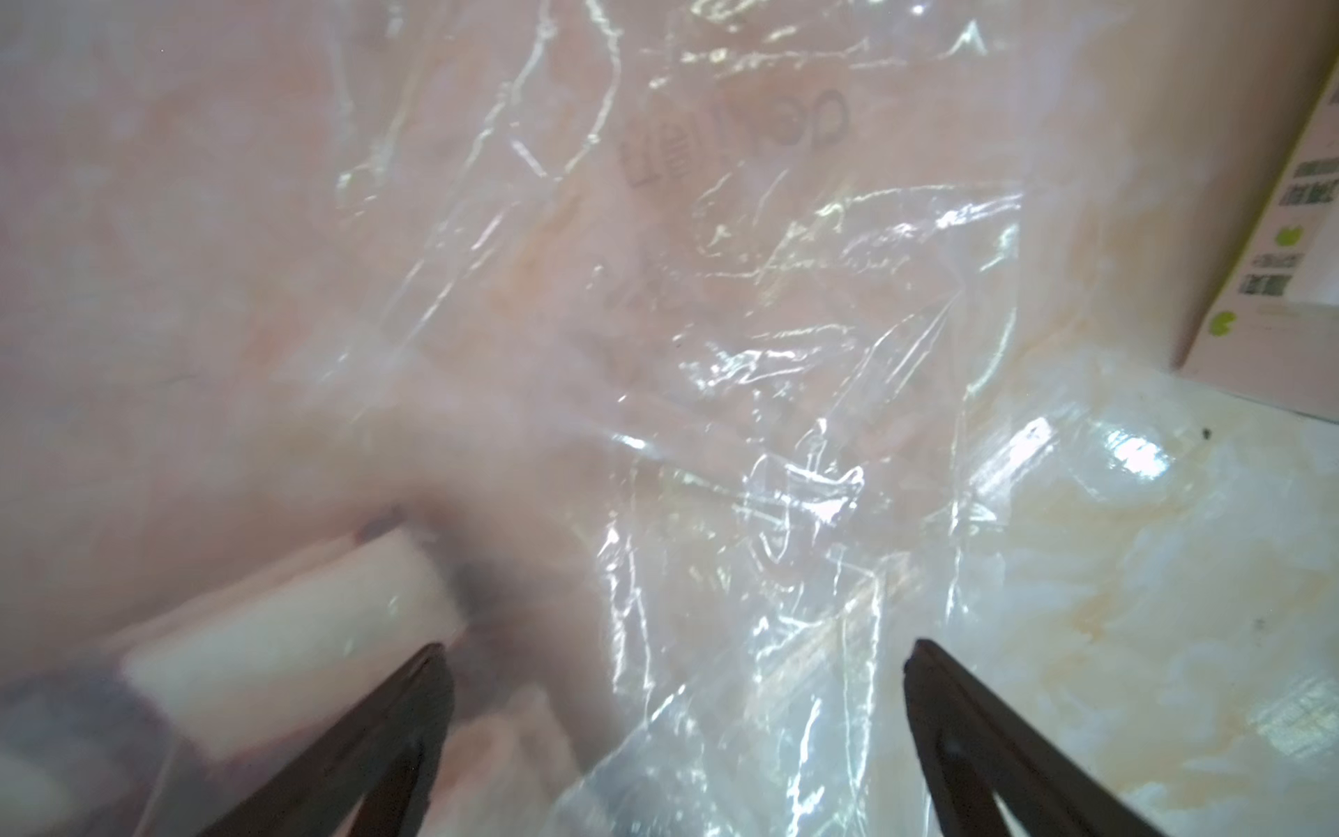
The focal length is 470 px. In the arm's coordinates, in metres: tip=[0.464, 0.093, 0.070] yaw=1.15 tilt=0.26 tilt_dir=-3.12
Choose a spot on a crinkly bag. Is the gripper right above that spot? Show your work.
Crinkly bag: at (723, 326)
Spot straight below the gripper: (691, 535)
Error right in the image ≈ 0.008 m
Error up in the image ≈ 0.063 m
Image right, in the arm's axes = (cos(yaw), sin(yaw)) = (cos(1.15), sin(1.15)) = (0.408, 0.913)
Image up, in the arm's axes = (-sin(yaw), cos(yaw)) = (-0.913, 0.408)
Move = error right * image right + error up * image up = 0.008 * (0.408, 0.913) + 0.063 * (-0.913, 0.408) = (-0.054, 0.033) m
Target = tip + move = (0.464, 0.093) + (-0.054, 0.033) = (0.410, 0.126) m
Length of the move = sqrt((-0.054)^2 + 0.033^2) = 0.063 m
Lined up (within 0.02 m)? 0.063 >= 0.02, so no
